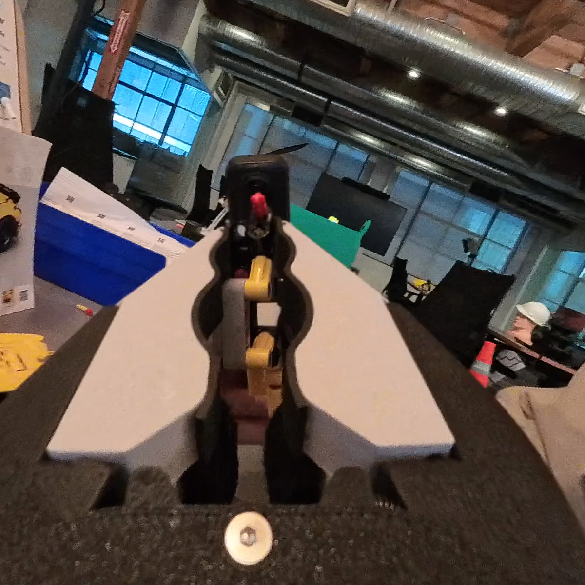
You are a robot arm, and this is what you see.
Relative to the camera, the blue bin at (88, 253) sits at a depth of 50.3 cm.
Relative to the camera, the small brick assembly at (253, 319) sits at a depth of 13.8 cm.
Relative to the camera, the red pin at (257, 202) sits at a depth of 13.5 cm.
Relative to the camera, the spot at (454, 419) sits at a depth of 7.3 cm.
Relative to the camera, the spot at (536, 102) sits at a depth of 349.3 cm.
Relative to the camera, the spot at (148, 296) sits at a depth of 9.4 cm.
